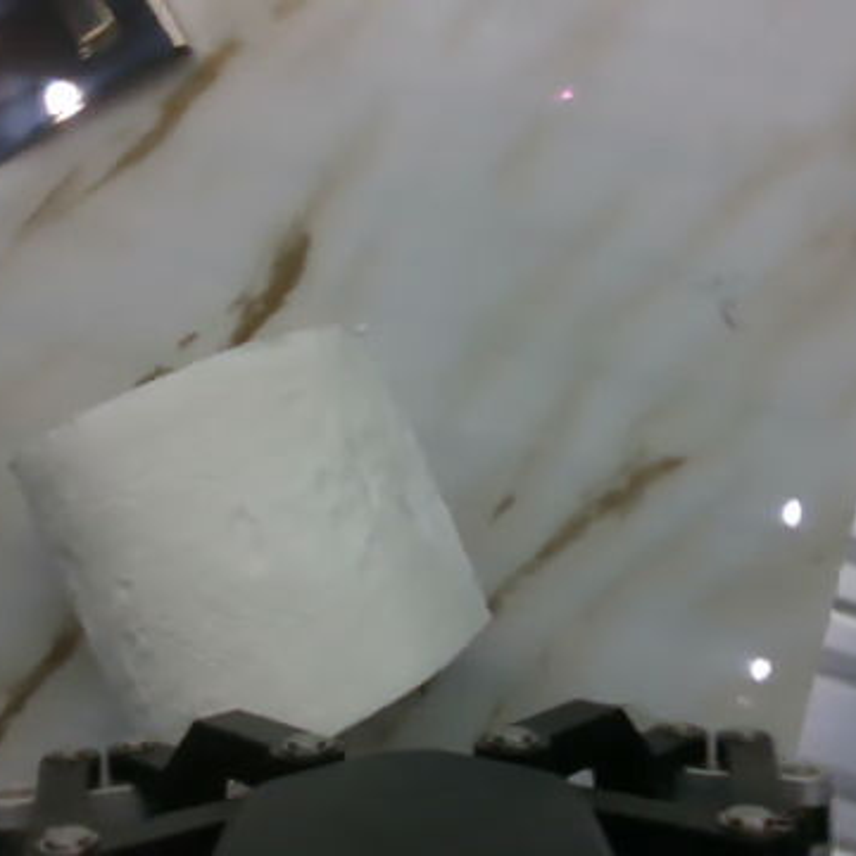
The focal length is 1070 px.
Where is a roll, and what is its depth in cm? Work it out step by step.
Position in the image: (238, 512)
Edges: (175, 374), (339, 728)
Apparent size = √((339 - 175)² + (728 - 374)²) = 390 px
Actual size ≈ 10.4 cm
Depth = focal length · actual size / apparent size = 1070 · 10.4 / 390 = 28.5 cm
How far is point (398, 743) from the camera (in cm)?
38.1
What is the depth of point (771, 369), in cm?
38.4
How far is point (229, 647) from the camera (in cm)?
28.5
